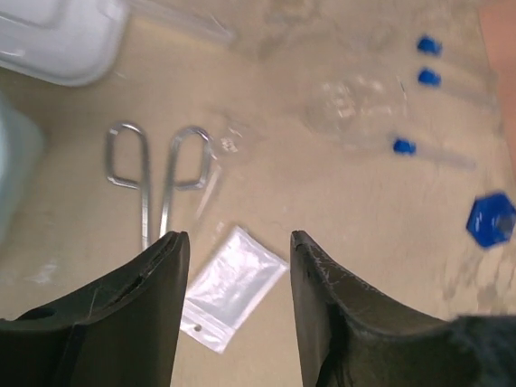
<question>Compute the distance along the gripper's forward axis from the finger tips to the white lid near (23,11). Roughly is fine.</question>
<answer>About 17 centimetres.</answer>
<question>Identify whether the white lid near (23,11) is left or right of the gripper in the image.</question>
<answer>Left.</answer>
